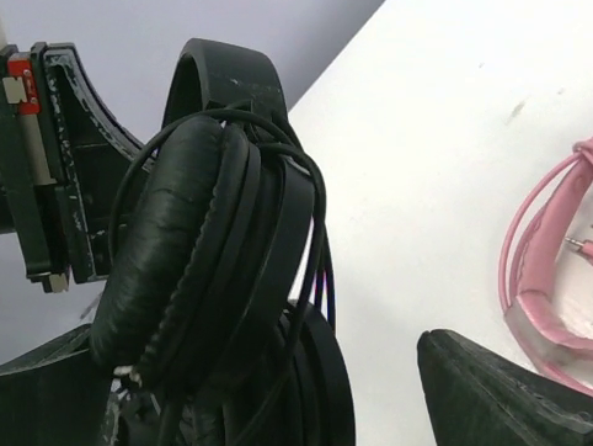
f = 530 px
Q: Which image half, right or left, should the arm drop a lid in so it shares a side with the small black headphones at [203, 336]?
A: left
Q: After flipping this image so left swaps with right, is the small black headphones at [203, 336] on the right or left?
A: right
